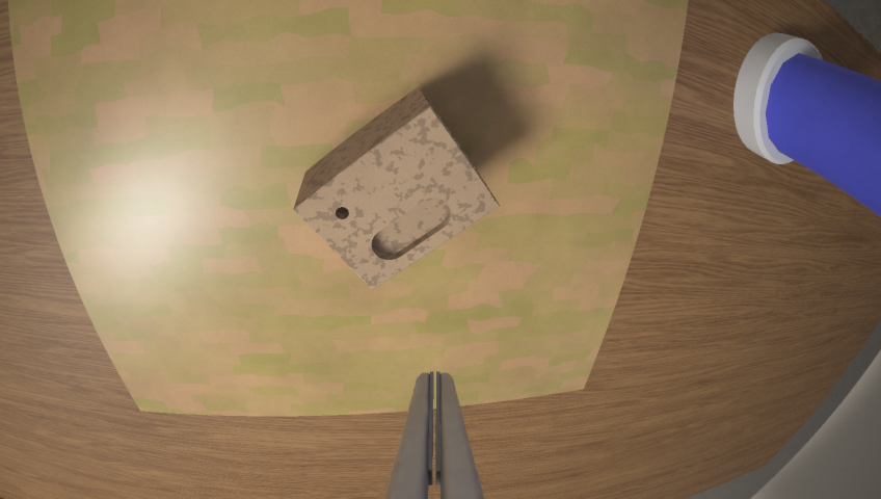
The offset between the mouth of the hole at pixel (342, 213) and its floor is 5 mm.
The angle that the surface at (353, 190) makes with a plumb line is 90 deg.
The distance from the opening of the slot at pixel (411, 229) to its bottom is 5 mm.
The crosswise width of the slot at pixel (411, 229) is 16 mm.
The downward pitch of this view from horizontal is 57 deg.
